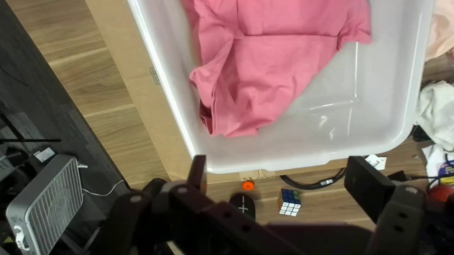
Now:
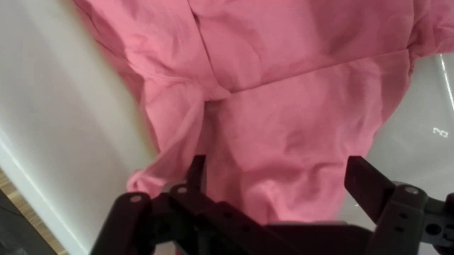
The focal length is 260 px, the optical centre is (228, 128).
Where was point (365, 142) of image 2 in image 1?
[306, 79]
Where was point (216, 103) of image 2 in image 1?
[235, 38]
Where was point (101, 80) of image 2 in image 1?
[177, 10]
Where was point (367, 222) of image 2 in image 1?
[295, 121]
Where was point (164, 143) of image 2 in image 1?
[203, 53]
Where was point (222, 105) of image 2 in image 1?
[238, 41]
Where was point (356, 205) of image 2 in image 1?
[293, 111]
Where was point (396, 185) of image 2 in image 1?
on the gripper
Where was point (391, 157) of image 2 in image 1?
[318, 90]
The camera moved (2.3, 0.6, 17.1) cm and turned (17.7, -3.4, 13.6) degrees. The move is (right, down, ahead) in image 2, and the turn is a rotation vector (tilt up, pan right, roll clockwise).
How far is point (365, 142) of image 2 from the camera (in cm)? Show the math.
Match in image 1: (306, 79)
Lens distortion: small
With the camera's turn undone = (306, 79) rotated by (-17.7, 3.4, -13.6) degrees = (317, 140)
Shift in x = 317 - 365 = -48 px
Pixels from centre = 317 - 228 = 89 px
Depth = (focal length · move right - pixels from centre · move ahead) / shift = (260 · 2.3 - 89 · 17.1) / (-48) = (598 - 1521.9) / (-48) = -923.9 / (-48) = 19.2 cm
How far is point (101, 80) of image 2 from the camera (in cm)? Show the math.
Match in image 1: (177, 10)
Lens distortion: small
With the camera's turn undone = (177, 10) rotated by (-17.7, 3.4, -13.6) degrees = (181, 109)
Shift in x = 181 - 101 = 80 px
Pixels from centre = 181 - 228 = -47 px
Depth = (focal length · move right - pixels from centre · move ahead) / shift = (260 · 2.3 - (-47) · 17.1) / 80 = (598 - (-803.7)) / 80 = 1401.7 / 80 = 17.5 cm
